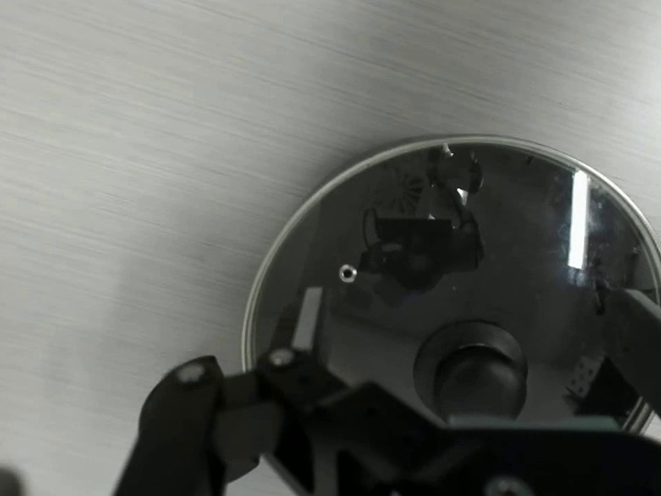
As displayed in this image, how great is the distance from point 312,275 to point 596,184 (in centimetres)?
16.8

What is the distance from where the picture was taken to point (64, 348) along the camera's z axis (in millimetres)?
422

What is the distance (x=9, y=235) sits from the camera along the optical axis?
0.400 meters

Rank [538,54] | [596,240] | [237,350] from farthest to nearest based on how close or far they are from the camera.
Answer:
[237,350] → [538,54] → [596,240]

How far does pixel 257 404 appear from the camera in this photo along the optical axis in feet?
0.365

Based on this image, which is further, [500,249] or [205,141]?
[205,141]

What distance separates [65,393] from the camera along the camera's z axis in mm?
432

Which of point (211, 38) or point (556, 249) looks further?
point (211, 38)

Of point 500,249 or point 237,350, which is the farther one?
point 237,350

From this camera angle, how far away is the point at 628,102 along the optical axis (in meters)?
0.355

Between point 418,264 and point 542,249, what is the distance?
0.071m

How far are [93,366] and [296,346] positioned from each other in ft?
1.184

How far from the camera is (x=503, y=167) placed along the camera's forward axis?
0.274 metres

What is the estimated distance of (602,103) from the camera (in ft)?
1.169

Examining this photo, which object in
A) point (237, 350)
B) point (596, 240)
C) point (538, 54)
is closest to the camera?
point (596, 240)

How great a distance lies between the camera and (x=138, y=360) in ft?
1.383

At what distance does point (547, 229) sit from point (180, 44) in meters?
0.273

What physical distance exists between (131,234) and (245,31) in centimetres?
17.2

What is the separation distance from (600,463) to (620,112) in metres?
0.348

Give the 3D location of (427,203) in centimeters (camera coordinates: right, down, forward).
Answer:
(5.6, -2.6, 28.6)

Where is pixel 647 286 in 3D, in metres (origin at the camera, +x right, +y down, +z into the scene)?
(0.178, 0.021, 0.270)

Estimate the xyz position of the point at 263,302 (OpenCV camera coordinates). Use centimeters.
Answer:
(-4.0, 3.3, 30.9)

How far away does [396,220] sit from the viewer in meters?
0.291
